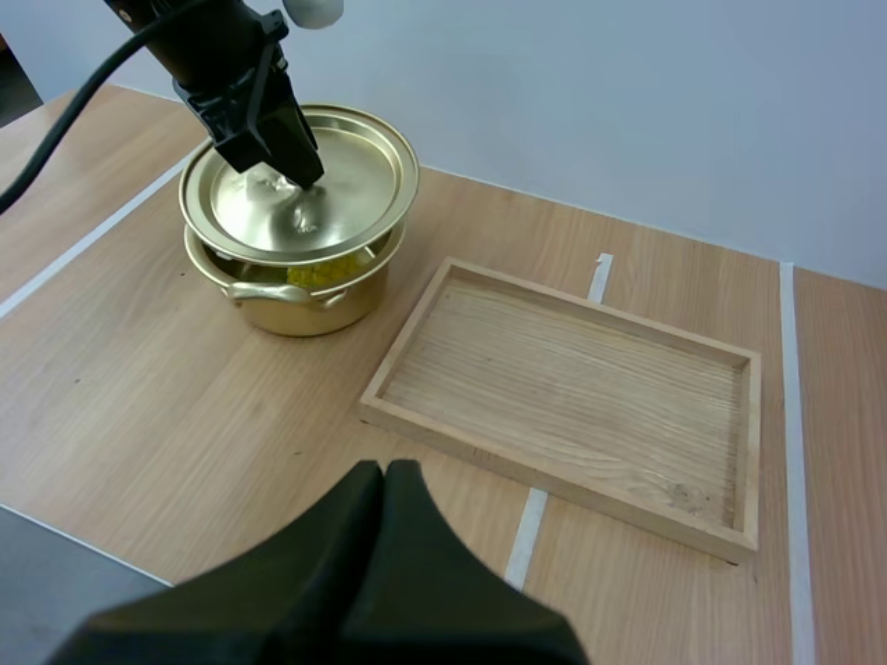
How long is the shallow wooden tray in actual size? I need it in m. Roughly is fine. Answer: approx. 0.26 m
